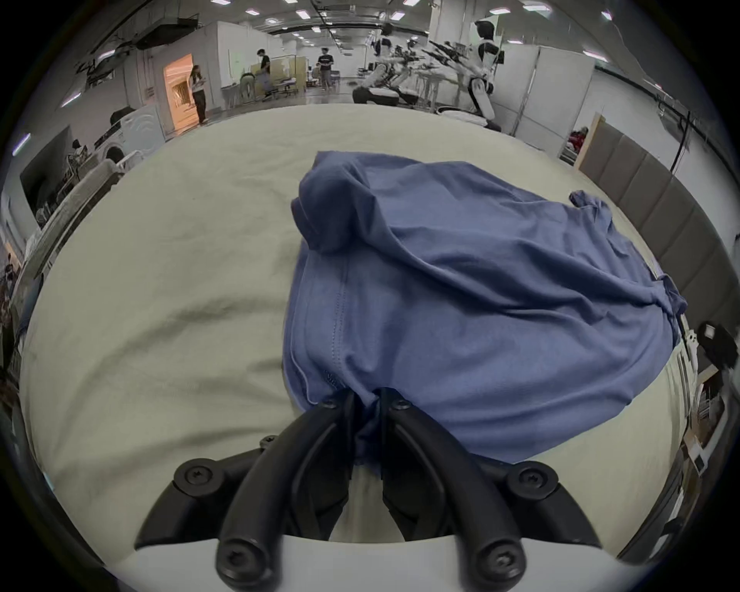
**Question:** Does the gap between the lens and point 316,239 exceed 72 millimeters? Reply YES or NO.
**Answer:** YES.

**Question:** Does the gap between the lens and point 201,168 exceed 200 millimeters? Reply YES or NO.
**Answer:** YES.

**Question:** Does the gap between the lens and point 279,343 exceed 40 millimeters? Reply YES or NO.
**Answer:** YES.

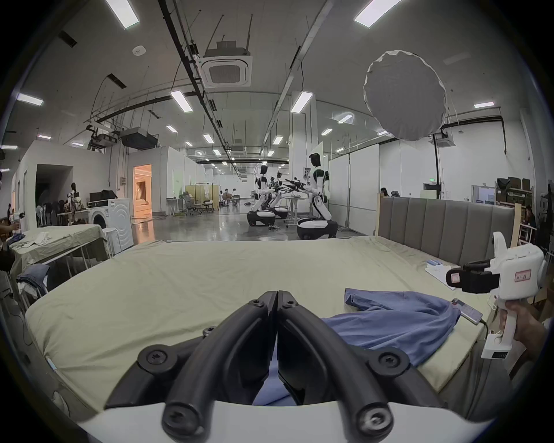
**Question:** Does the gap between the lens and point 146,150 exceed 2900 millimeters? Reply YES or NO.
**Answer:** YES.

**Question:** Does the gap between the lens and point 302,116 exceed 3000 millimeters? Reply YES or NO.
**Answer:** YES.

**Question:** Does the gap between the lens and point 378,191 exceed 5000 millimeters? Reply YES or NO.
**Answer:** NO.

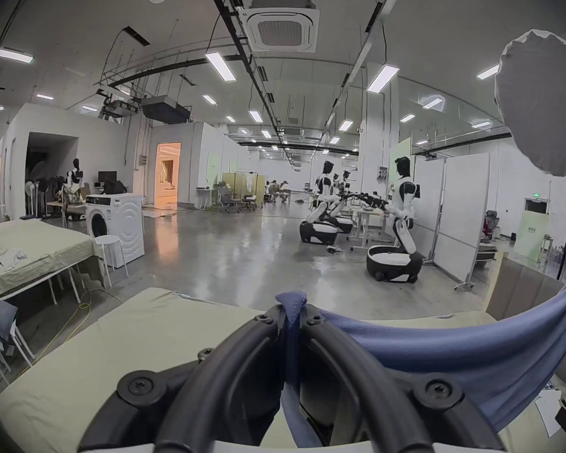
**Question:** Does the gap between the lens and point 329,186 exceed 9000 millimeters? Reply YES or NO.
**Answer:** NO.

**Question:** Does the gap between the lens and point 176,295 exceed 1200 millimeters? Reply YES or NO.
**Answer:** NO.

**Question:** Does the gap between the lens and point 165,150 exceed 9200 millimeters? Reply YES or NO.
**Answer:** NO.

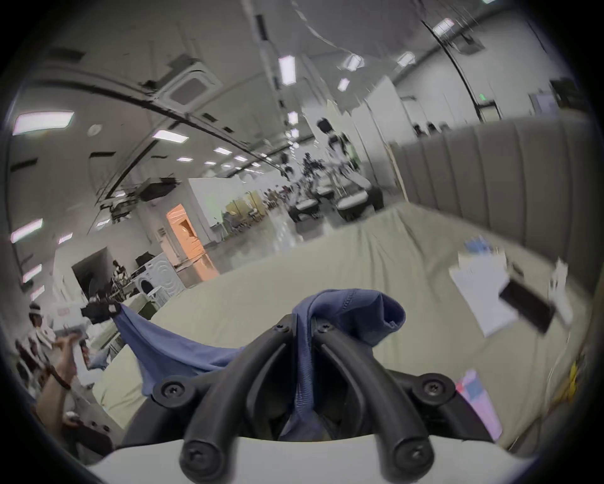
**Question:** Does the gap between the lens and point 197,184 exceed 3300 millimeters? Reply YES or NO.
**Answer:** YES.

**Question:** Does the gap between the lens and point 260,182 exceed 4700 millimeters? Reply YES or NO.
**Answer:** YES.

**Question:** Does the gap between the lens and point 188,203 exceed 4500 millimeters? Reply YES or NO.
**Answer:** YES.

